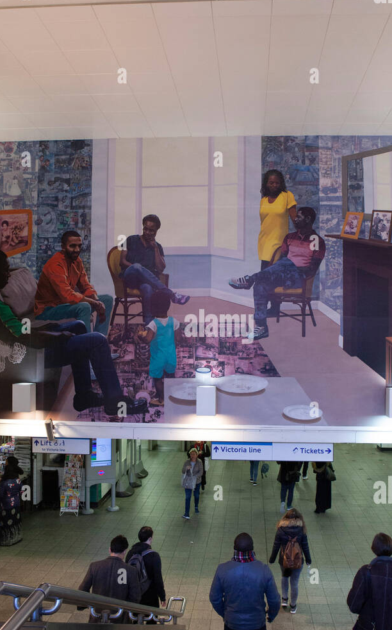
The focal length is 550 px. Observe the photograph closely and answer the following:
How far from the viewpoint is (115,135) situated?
24.1ft

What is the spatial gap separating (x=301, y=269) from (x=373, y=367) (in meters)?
1.53

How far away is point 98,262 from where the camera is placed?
7.26 metres

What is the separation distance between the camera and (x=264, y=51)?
584 cm

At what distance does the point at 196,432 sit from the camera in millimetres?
6904

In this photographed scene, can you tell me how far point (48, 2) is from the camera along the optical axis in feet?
17.4

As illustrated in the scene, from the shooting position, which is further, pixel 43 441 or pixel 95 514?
pixel 95 514

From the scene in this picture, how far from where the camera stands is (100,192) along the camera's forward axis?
24.1 ft

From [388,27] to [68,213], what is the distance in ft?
14.0

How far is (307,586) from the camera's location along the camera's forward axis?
24.0 feet

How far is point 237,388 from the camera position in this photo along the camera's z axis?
691 cm

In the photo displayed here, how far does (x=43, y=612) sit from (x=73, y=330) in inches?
202

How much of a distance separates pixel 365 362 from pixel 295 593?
10.0 feet

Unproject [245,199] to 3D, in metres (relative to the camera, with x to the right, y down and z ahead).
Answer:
(0.64, -1.46, 7.08)

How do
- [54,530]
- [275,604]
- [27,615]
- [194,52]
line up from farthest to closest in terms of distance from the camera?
[54,530] → [194,52] → [275,604] → [27,615]

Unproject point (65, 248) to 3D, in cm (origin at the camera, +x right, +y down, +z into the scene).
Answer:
(-170, -85, 731)

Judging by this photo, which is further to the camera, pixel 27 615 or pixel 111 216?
pixel 111 216

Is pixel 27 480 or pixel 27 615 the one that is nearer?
pixel 27 615

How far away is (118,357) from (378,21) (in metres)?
4.67

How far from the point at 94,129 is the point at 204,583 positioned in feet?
20.5

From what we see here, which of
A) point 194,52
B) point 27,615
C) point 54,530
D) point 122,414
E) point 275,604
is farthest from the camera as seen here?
point 54,530

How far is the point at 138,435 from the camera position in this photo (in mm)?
7048

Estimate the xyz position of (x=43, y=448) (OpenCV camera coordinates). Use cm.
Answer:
(-200, 176, 718)
